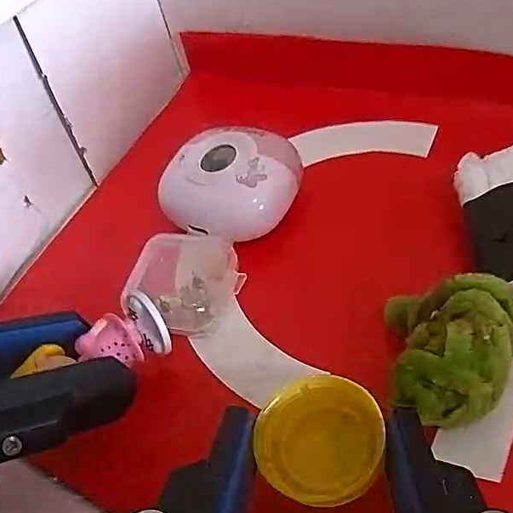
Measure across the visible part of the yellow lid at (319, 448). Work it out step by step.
Actual size ~ 3.1 cm
Edge pixels: (319, 374), (319, 507)
Apparent size = 507 - 374 = 133 px
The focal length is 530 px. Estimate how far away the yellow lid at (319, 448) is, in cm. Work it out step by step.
Distance = focal length * actual size / apparent size = 530 * 3.1 / 133 = 12.4 cm
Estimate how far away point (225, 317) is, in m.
0.17
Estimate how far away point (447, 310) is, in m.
0.13
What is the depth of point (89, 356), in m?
0.14
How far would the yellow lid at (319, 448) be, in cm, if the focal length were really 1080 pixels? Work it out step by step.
Distance = focal length * actual size / apparent size = 1080 * 3.1 / 133 = 25.2 cm
